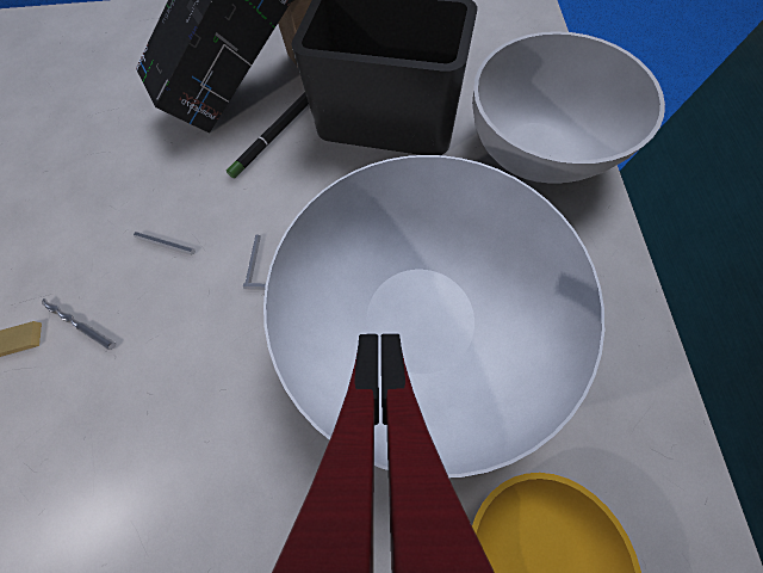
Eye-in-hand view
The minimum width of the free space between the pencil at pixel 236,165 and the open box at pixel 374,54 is 0.009 meters.
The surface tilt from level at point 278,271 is 85 deg.
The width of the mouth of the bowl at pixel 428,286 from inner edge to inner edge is 0.171 meters.
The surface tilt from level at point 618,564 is 59 deg.
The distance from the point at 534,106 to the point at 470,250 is 0.162 meters.
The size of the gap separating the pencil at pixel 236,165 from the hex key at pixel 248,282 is 0.064 meters.
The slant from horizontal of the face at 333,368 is 44 deg.
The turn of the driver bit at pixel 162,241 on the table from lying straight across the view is 18 deg.
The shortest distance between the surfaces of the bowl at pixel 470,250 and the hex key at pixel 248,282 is 0.050 meters.
